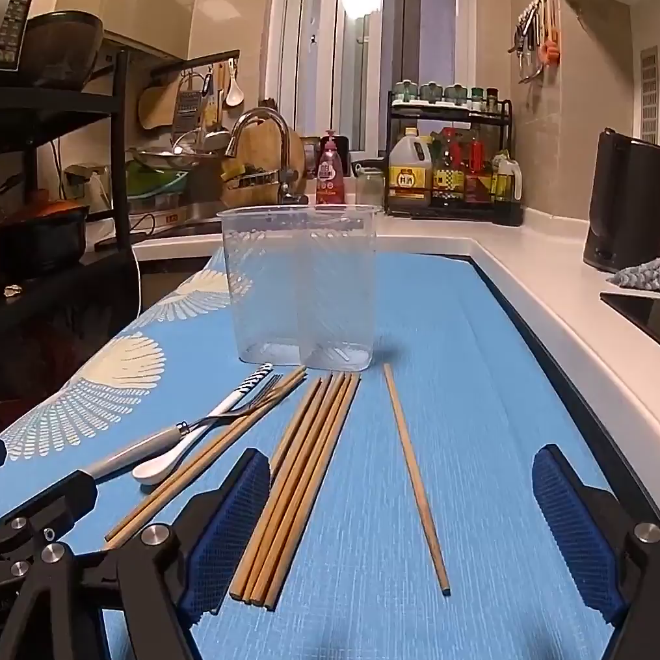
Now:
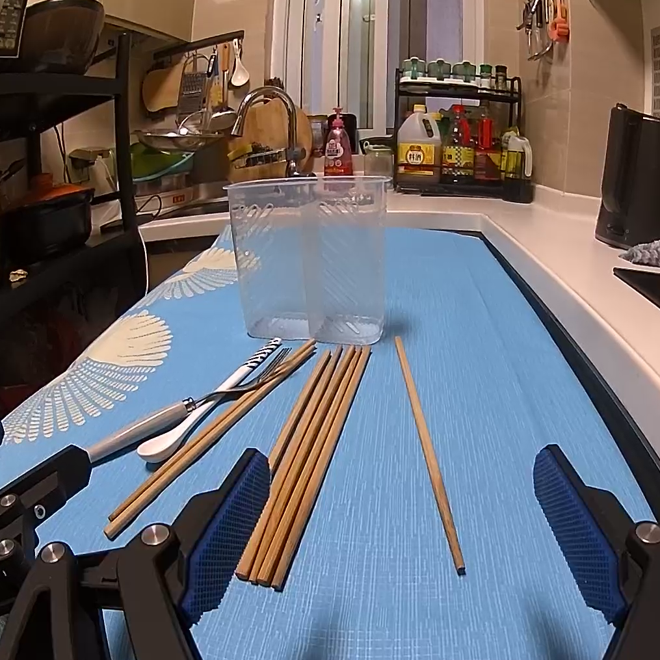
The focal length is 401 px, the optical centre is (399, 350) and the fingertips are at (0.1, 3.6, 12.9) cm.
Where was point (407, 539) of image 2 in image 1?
[394, 562]
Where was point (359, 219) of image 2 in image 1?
[349, 245]
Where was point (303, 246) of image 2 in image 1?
[295, 271]
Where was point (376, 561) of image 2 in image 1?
[365, 583]
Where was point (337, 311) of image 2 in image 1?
[327, 338]
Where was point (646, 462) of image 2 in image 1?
[629, 486]
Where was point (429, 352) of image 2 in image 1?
[417, 379]
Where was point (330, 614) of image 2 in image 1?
[320, 633]
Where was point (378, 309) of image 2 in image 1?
[368, 335]
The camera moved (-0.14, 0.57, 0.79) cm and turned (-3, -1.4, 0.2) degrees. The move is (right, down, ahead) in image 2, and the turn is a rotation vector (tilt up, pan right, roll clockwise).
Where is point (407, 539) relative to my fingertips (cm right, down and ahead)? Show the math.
In image 1: (394, 562)
Lens distortion: too large to triangulate
Depth ≈ 18.9 cm
Right of the camera ≈ 0.4 cm
Down from the camera ≈ 9.6 cm
From the fingertips = (right, down, depth) - fingertips = (0.4, 9.6, 18.9) - (0.1, 3.6, 12.9) = (0.3, 6.0, 6.0) cm
If I closed now, would that point be between the fingertips? no
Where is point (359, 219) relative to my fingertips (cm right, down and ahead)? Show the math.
In image 1: (349, 245)
Lens distortion: small
With the camera's turn undone = (349, 245) rotated by (3, 1.4, -0.2) degrees = (358, 223)
Disparity in y = 223 - 219 = 4 px, too small to triangulate
Depth ≈ 32.8 cm
Right of the camera ≈ -3.5 cm
Down from the camera ≈ -11.2 cm
From the fingertips = (right, down, depth) - fingertips = (-3.5, -11.2, 32.8) - (0.1, 3.6, 12.9) = (-3.6, -14.8, 19.9) cm
If I closed now, would that point be between the fingertips? no
